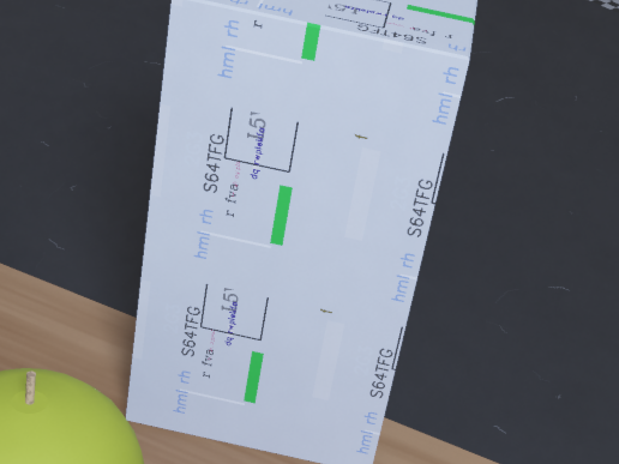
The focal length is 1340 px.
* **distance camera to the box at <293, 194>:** 42 cm
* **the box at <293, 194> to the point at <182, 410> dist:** 10 cm
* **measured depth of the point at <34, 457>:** 37 cm
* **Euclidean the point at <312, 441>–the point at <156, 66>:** 32 cm
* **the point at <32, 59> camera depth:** 71 cm
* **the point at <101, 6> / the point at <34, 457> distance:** 46 cm
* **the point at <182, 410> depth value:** 47 cm
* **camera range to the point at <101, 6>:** 78 cm
